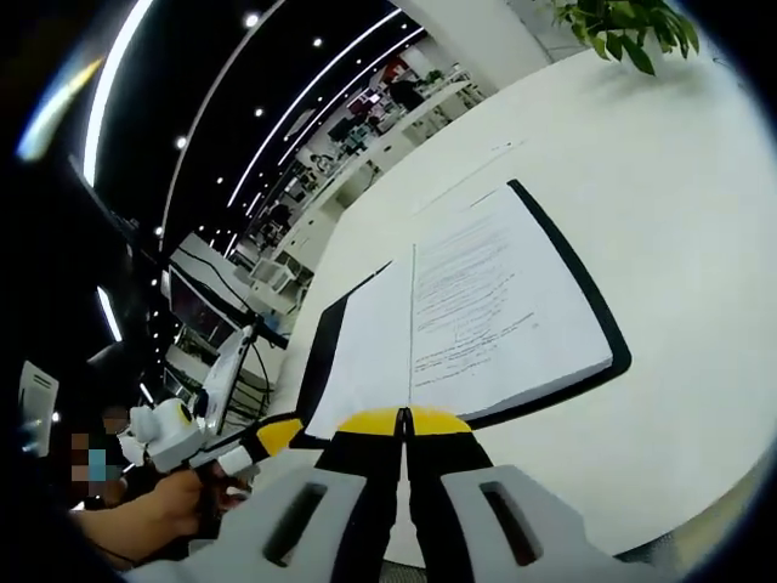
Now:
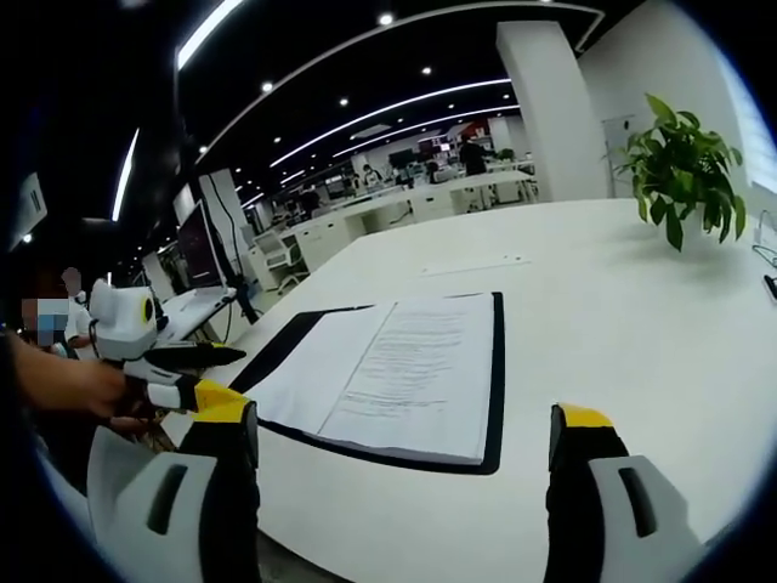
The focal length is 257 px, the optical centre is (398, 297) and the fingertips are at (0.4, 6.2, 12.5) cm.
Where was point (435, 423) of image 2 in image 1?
[536, 343]
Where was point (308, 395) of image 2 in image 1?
[375, 387]
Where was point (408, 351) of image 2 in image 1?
[458, 282]
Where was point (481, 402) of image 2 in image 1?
[574, 291]
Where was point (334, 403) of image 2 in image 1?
[408, 382]
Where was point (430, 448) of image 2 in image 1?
[549, 376]
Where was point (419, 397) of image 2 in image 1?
[500, 324]
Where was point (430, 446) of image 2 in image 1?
[547, 373]
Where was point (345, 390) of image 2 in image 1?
[412, 361]
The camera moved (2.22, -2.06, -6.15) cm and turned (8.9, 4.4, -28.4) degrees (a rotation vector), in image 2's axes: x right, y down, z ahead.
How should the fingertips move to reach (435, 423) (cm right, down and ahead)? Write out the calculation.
Same point in image 1: (536, 343)
Lens distortion: too large to triangulate
Estimated depth ≈ 23.4 cm
Right of the camera ≈ 3.7 cm
Down from the camera ≈ 12.6 cm
From the fingertips = (right, down, depth) − fingertips = (3.7, 12.6, 23.4) − (0.4, 6.2, 12.5) = (3.3, 6.4, 10.9) cm
Is that point where the fingertips would close? no
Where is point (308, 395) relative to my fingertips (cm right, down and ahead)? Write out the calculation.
Same point in image 1: (375, 387)
Lens distortion: too large to triangulate
Estimated depth ≈ 32.9 cm
Right of the camera ≈ -12.7 cm
Down from the camera ≈ 13.8 cm
From the fingertips = (right, down, depth) − fingertips = (-12.7, 13.8, 32.9) − (0.4, 6.2, 12.5) = (-13.1, 7.6, 20.4) cm
Is that point where the fingertips would close? no
